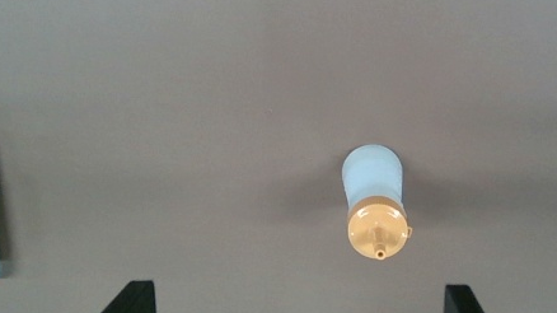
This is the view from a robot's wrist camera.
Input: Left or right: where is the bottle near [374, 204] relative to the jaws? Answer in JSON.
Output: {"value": "right"}
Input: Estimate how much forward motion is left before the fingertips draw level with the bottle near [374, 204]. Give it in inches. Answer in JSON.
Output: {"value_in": 10.5}
